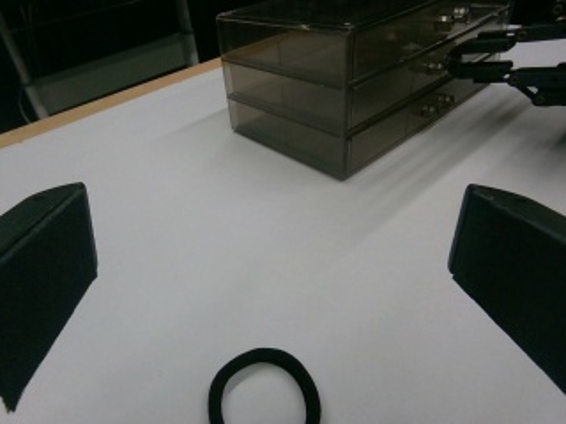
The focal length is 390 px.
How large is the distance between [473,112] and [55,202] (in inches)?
14.79

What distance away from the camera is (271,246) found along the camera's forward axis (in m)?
0.24

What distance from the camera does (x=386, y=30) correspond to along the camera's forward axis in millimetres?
251

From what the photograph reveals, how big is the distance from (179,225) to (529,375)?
20.7cm

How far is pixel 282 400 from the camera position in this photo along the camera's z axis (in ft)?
0.54

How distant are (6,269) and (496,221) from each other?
94mm

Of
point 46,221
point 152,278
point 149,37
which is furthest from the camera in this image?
point 149,37

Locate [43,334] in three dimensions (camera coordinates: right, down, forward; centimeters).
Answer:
(-4.8, 2.5, 7.2)

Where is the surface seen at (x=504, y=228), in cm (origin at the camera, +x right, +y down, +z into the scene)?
(4.5, 0.3, 8.2)

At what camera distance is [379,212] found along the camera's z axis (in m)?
0.26

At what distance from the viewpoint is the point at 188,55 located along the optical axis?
1.99 m

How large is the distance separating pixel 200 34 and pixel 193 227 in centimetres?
208.9

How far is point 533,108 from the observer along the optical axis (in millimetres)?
364

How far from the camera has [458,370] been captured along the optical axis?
0.570 feet

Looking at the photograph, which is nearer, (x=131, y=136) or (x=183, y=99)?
(x=131, y=136)

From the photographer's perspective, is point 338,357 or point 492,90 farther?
point 492,90

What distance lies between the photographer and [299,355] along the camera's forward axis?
181mm
